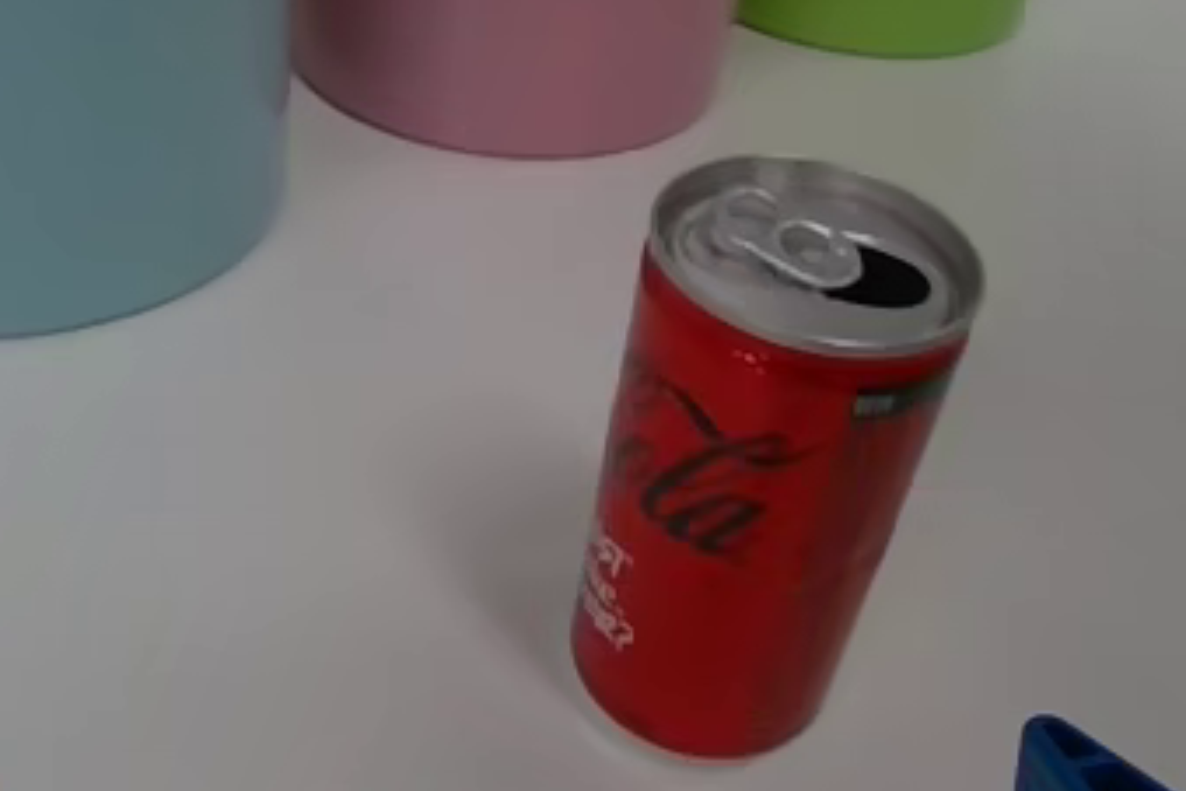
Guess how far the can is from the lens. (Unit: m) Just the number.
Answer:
0.21
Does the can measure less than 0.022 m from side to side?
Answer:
no
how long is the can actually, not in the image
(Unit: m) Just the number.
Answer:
0.11
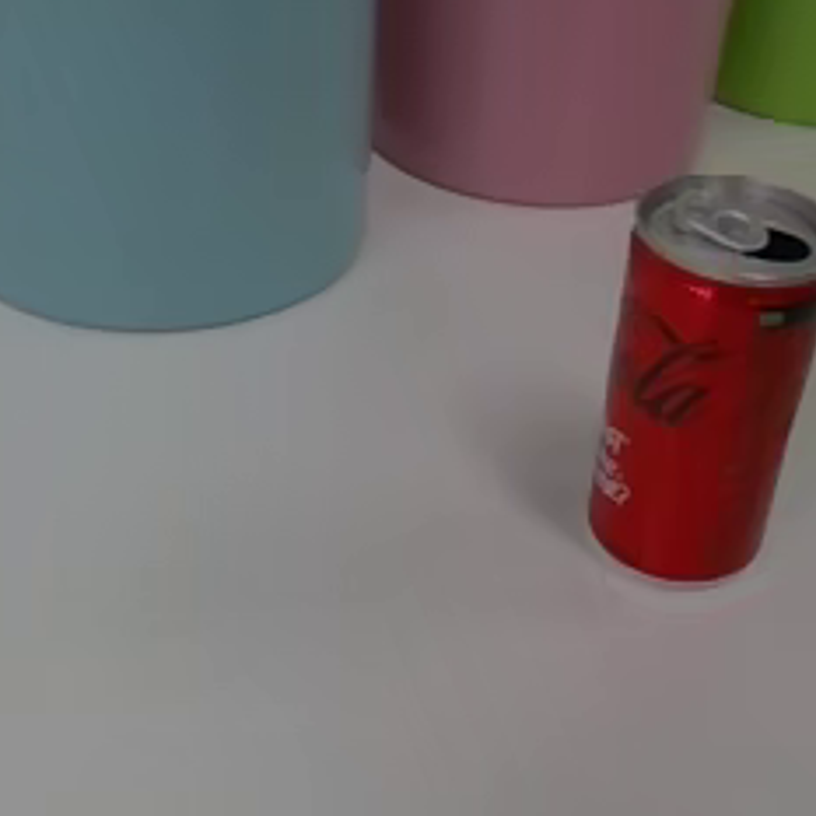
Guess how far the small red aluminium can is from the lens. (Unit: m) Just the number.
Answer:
0.34
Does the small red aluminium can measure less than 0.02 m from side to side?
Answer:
no
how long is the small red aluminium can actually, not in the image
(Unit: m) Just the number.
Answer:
0.11
